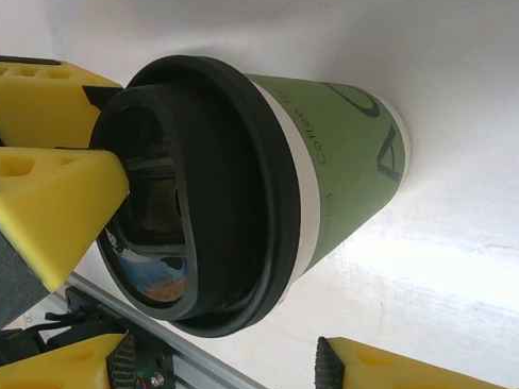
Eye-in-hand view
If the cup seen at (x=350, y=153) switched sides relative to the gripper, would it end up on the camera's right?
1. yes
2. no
2.
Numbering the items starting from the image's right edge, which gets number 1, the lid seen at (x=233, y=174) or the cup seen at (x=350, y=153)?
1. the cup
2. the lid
1.
